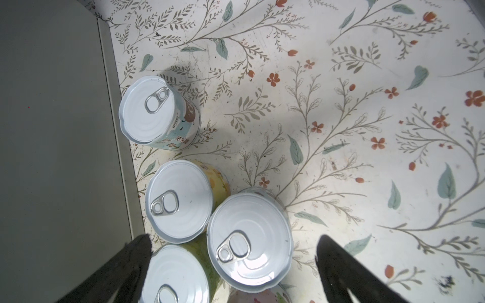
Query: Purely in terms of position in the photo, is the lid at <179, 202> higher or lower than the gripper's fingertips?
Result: Higher
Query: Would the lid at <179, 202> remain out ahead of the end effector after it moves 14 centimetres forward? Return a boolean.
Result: False
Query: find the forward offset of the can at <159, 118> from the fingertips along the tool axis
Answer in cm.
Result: 12.1 centimetres
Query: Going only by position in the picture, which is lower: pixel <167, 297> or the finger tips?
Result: Pixel <167, 297>
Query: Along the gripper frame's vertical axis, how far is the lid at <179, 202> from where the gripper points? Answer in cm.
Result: Down by 3.4 centimetres
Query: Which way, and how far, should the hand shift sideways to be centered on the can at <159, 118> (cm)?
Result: Left by 8.0 centimetres
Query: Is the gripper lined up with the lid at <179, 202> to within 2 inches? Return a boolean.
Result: False
